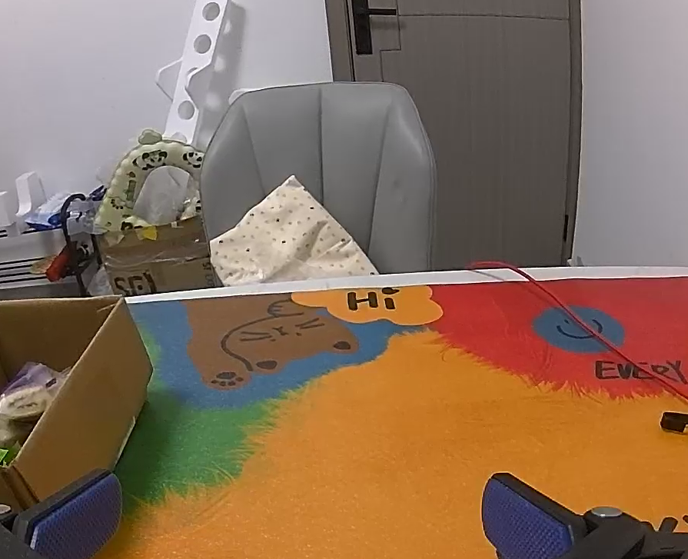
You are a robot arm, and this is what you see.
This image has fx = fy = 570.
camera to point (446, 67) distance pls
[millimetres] 1892
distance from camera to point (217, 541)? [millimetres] 339
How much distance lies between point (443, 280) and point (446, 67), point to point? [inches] 57.5
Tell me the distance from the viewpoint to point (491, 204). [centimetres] 210.1
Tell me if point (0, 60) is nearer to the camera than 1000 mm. no
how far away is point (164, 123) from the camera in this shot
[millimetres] 1977
